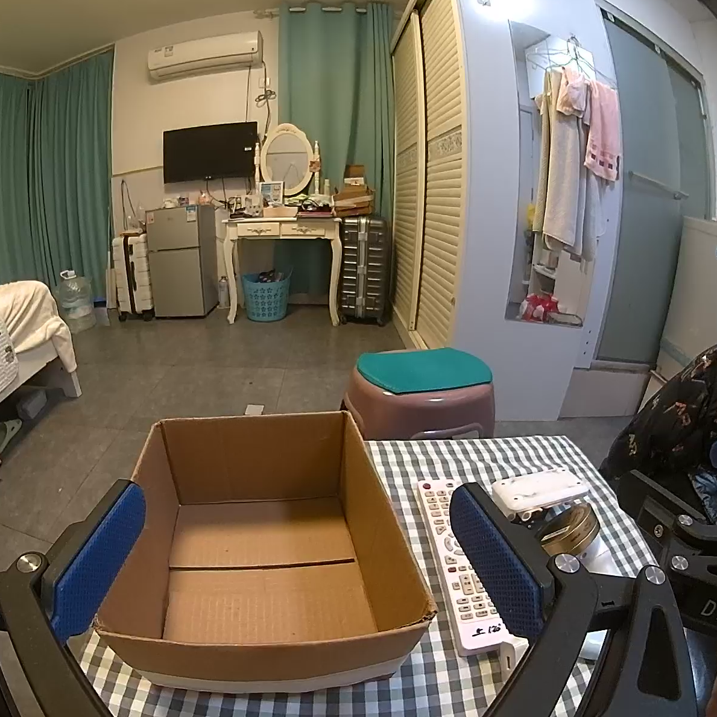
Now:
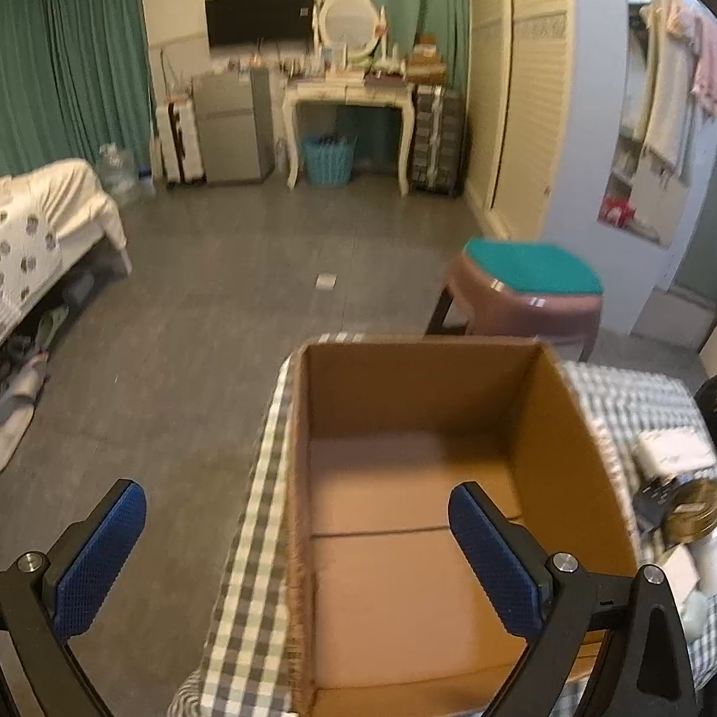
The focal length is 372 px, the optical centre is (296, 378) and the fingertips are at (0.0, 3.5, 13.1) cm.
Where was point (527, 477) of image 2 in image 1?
[356, 529]
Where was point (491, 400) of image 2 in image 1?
[319, 466]
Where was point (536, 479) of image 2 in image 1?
[360, 528]
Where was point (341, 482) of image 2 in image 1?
[198, 533]
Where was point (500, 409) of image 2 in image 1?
[334, 476]
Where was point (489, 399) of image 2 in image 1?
[317, 466]
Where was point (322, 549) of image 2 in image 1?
[176, 577]
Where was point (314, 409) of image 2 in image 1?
[176, 477]
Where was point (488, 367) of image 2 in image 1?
[309, 436]
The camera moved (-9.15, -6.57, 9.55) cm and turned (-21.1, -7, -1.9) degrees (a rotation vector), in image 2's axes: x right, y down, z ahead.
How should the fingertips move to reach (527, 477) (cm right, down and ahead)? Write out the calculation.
In image 1: (356, 529)
Lens distortion: too large to triangulate
Estimated depth ≈ 24.8 cm
Right of the camera ≈ 18.5 cm
Down from the camera ≈ 7.9 cm
Offset = (right, down, depth) − fingertips = (18.5, 7.9, 24.8) − (0.0, 3.5, 13.1) = (18.5, 4.4, 11.7) cm
Is that point where the fingertips would close? no
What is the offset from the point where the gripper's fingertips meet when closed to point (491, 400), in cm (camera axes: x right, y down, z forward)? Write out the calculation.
In image 1: (319, 466)
Lens distortion: too large to triangulate
Estimated depth ≈ 27.2 cm
Right of the camera ≈ 15.9 cm
Down from the camera ≈ 1.7 cm
Offset = (right, down, depth) − fingertips = (15.9, 1.7, 27.2) − (0.0, 3.5, 13.1) = (15.9, -1.8, 14.1) cm
Is that point where the fingertips would close? no
